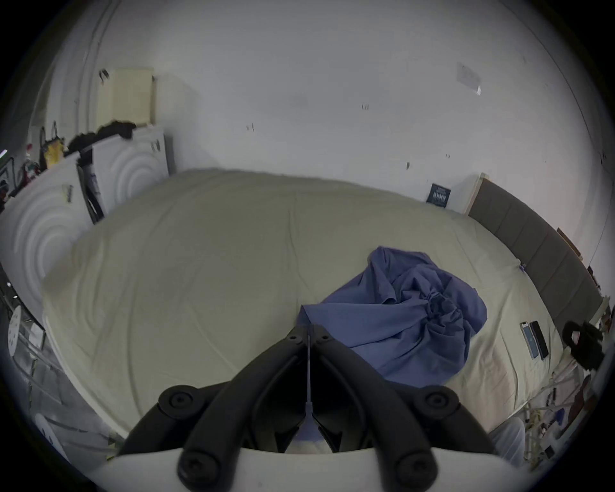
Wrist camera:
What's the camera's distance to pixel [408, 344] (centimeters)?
24.5 centimeters
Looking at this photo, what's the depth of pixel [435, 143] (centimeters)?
83.4 centimeters
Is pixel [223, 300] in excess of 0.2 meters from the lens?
yes
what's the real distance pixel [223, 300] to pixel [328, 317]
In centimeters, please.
18.7 centimeters
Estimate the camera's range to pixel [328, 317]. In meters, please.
0.279 meters
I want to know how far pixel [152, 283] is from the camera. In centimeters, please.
28.8 centimeters
